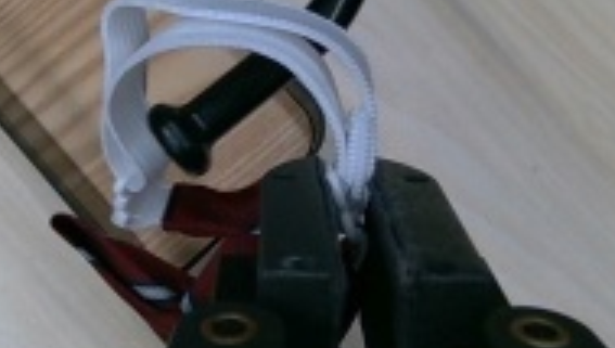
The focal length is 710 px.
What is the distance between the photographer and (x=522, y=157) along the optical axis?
31.8cm

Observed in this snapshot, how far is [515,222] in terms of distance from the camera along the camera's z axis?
0.314 meters

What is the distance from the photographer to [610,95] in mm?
326

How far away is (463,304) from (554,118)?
26.5cm

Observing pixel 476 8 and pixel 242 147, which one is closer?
pixel 242 147

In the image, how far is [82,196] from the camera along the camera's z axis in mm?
285

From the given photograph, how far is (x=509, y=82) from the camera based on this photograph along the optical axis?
1.053 ft

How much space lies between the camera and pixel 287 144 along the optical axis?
0.970 ft

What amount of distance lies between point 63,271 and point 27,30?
0.335 feet

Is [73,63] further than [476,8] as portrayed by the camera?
No

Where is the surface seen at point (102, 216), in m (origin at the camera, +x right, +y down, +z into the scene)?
(-0.084, 0.017, 0.285)

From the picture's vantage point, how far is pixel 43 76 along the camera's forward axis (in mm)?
289

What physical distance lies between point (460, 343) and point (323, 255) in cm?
1.7

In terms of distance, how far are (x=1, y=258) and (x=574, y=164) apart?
0.822 feet

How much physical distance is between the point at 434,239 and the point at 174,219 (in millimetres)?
94

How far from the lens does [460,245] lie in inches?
3.27

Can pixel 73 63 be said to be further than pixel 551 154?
No

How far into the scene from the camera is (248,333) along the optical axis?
0.234 ft

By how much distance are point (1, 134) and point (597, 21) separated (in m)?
0.270

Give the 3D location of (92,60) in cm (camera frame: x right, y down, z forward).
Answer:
(-9.0, -4.8, 29.1)

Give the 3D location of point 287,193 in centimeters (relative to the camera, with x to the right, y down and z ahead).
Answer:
(-0.3, 0.3, 9.9)
